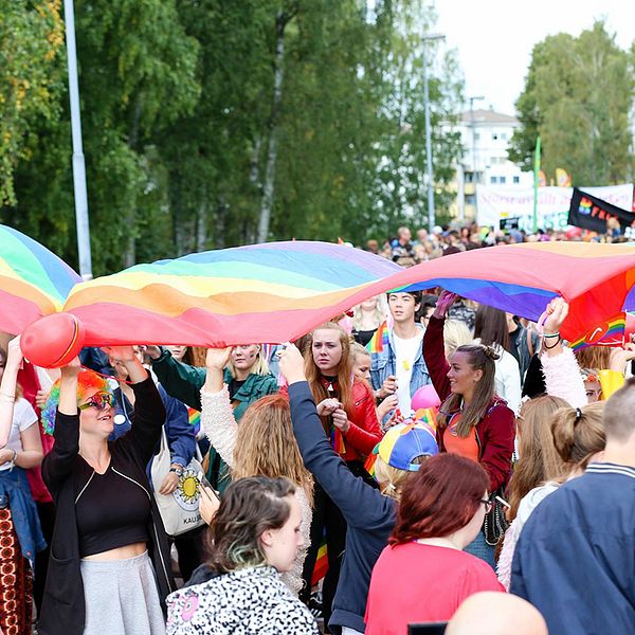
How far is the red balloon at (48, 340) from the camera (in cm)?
463.3
